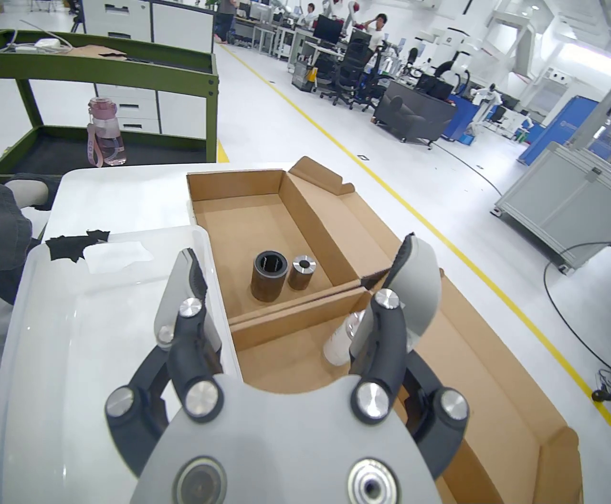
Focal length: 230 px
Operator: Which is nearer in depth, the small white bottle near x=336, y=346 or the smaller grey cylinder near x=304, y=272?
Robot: small white bottle
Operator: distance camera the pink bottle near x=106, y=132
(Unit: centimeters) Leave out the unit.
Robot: 73
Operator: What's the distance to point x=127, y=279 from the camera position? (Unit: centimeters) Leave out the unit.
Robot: 33
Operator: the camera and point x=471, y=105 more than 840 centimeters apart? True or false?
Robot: false
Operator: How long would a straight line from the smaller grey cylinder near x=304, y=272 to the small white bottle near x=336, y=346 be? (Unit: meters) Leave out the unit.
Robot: 0.12
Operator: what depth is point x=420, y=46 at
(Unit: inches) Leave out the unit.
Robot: 123
